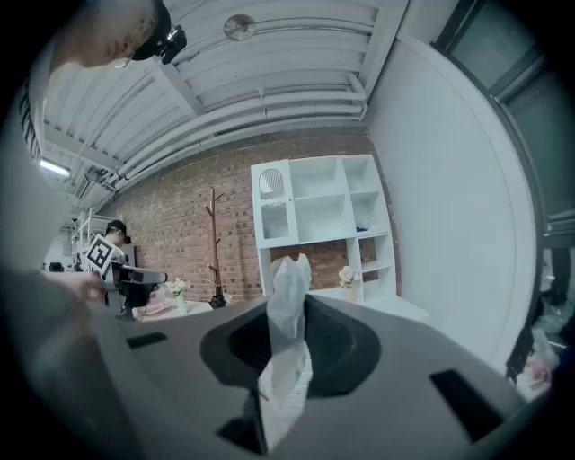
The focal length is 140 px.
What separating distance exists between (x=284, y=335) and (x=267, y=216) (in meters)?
0.898

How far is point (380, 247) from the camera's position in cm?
102.1

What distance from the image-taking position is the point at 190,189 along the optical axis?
1.365 meters

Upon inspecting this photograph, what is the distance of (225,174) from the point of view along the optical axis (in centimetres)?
135.0

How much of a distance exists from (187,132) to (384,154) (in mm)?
2148

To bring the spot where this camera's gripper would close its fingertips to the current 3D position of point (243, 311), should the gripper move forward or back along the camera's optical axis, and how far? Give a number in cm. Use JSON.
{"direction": "back", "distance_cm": 3.1}

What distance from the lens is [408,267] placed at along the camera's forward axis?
3.388 feet

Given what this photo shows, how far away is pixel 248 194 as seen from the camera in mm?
1309

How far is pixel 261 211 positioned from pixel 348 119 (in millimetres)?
1529

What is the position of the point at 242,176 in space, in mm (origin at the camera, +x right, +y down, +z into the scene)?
(-528, -559, 1334)

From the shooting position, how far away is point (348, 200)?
37.23 inches

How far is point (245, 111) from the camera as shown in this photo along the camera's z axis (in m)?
1.050

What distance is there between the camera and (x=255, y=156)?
4.431ft

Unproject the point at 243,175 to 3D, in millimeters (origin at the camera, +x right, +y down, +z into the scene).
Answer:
(-519, -569, 1335)

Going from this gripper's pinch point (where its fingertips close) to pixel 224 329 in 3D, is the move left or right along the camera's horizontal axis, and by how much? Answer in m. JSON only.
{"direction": "left", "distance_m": 0.026}

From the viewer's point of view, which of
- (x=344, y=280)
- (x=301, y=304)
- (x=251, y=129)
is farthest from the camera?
(x=251, y=129)

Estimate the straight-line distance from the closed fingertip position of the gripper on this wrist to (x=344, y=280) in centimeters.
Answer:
90.6

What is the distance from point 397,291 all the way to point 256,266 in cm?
148.3

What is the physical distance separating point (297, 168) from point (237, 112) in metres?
0.864

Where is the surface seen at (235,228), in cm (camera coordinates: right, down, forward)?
(-55.7, -0.6, 128.5)

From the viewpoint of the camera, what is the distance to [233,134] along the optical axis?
4.093ft

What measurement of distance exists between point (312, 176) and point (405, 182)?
0.858 metres

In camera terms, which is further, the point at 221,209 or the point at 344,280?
the point at 221,209

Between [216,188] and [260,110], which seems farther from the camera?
[216,188]

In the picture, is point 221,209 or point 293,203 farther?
point 221,209

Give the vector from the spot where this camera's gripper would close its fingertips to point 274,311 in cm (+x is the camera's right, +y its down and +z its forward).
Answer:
(-0.6, 0.9, -1.5)

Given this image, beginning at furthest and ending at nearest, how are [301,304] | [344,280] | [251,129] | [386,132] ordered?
[251,129]
[386,132]
[344,280]
[301,304]
